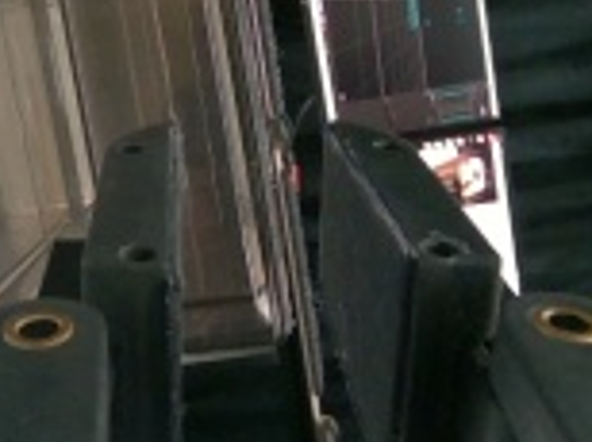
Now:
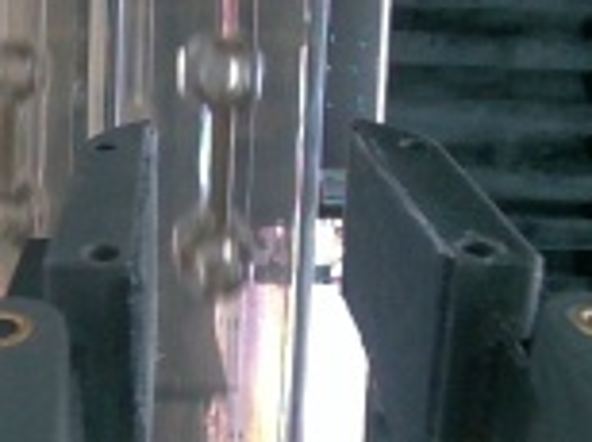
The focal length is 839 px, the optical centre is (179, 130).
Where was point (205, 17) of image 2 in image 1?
out of view
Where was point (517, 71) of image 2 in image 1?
out of view
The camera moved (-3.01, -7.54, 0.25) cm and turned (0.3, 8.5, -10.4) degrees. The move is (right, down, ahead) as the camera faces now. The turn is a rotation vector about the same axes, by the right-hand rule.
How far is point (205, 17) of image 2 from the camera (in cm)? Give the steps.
In image 1: out of view, so can't triangulate
Depth by eye ≈ 13.4 cm
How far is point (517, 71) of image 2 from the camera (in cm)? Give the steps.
In image 1: out of view, so can't triangulate
Depth by eye ≈ 184.6 cm
